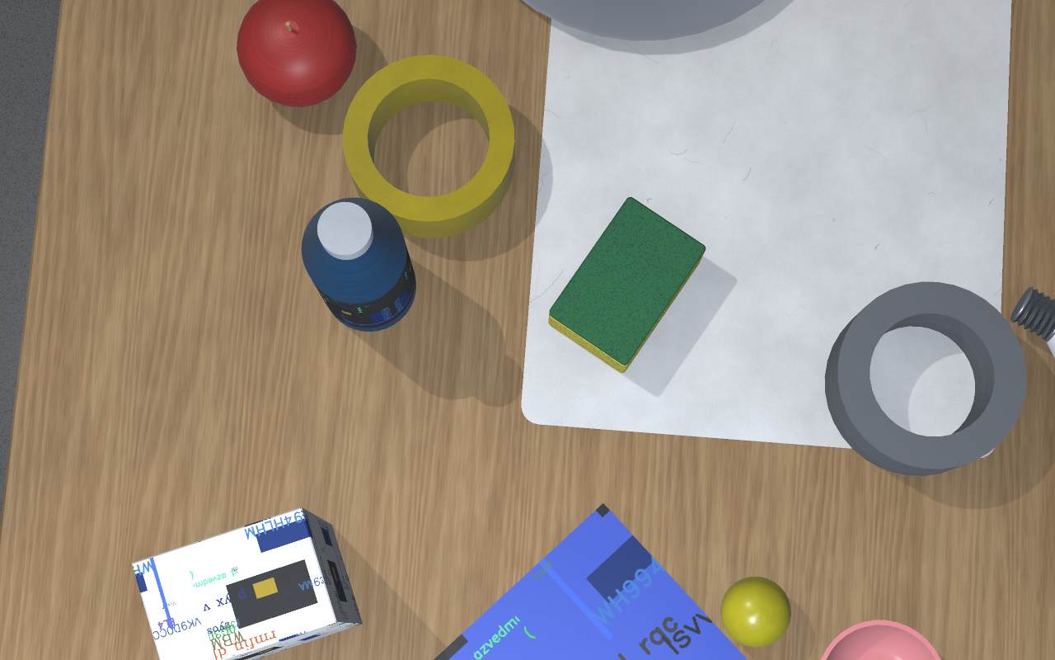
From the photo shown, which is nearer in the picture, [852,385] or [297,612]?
[297,612]

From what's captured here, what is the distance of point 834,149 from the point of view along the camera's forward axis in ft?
3.841

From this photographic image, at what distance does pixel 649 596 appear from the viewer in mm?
1114

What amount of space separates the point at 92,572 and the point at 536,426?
0.958 feet

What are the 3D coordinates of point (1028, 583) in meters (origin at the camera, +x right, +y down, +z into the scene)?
(0.312, 0.158, 1.125)

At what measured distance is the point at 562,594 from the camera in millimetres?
1114

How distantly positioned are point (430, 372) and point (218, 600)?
239mm

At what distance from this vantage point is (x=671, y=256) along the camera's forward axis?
111.8cm

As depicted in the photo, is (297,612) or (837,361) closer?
(297,612)

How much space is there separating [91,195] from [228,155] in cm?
9.2

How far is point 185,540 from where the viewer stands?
3.703 feet

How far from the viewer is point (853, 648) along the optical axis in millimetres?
1111

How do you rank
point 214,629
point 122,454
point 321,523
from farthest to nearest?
point 122,454
point 321,523
point 214,629

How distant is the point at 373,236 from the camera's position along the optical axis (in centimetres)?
101.3

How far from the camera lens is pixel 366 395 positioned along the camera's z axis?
1.144 meters

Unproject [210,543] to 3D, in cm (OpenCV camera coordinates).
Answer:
(-17.1, 11.5, 97.1)

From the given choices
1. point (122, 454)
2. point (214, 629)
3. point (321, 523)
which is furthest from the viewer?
point (122, 454)

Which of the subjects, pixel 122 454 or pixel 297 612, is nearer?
pixel 297 612

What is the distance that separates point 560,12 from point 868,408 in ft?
1.058

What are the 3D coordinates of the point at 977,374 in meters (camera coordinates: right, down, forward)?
(0.284, 0.028, 1.136)

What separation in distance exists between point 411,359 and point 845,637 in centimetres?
32.0

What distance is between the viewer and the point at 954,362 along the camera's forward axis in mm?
1148

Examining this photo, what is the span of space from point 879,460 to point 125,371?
1.566ft
